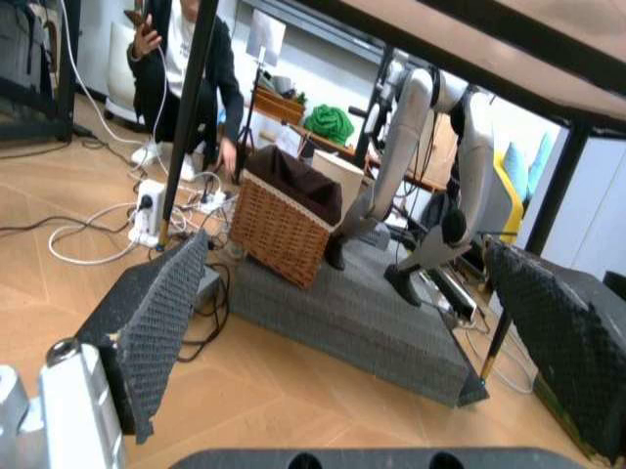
The point at <74, 240>: less than 150 centimetres from camera?
a) No b) Yes
b)
ok so the point at <443, 384> and the point at <90, 71>, which one is further away from the camera in this shot
a) the point at <443, 384> b) the point at <90, 71>
b)
Which sits in front relative to the camera, the point at <410, 300> or the point at <371, 251>?
a) the point at <371, 251> b) the point at <410, 300>
b)
What is the true 3D distance from the point at <371, 251> to the point at <391, 249>?
a) 12 centimetres b) 24 centimetres
b)
I'd like the distance from the camera to the point at <596, 422>.
a) 5 centimetres b) 8 centimetres
b)
I'm checking: the point at <391, 249> further than 100 centimetres from the camera?
a) Yes b) No
a)
